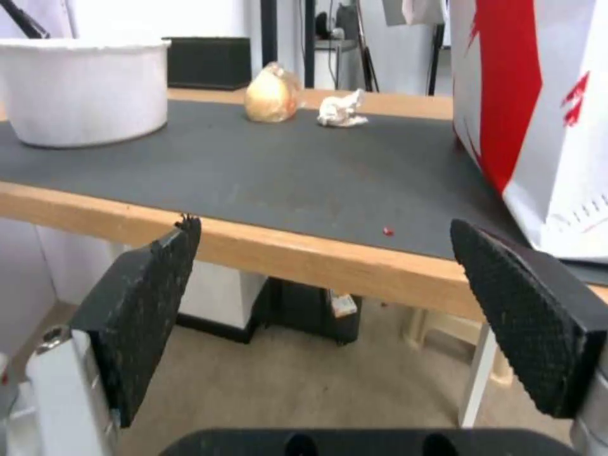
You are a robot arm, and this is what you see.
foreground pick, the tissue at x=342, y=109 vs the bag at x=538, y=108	the bag
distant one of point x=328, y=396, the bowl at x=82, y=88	point x=328, y=396
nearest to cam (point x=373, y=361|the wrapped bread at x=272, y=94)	the wrapped bread at x=272, y=94
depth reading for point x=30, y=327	49.7 inches
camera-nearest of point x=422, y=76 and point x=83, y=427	point x=83, y=427
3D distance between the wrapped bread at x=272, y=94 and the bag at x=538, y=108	15.0 inches
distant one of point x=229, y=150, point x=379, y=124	point x=379, y=124
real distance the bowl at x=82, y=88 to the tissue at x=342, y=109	13.5 inches
